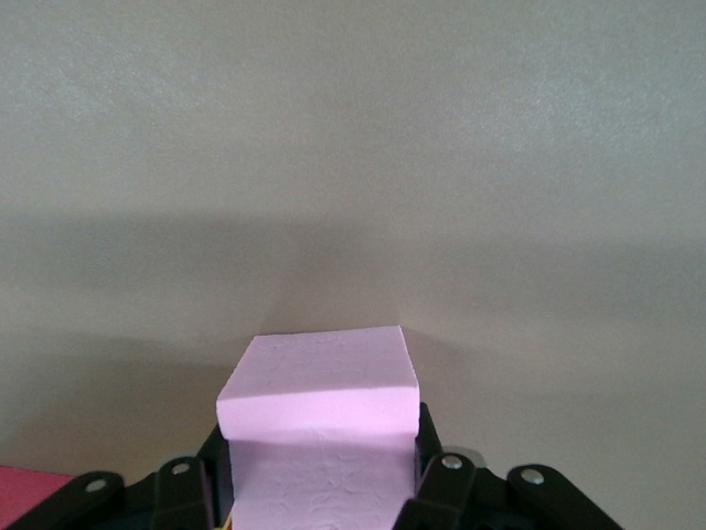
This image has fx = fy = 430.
distance the pink block at pixel (319,414) to pixel (562,222):
119 millimeters
more distant: pixel (479,456) or the pink block at pixel (319,414):
pixel (479,456)
pixel (507,236) distance to camera:
170 millimeters
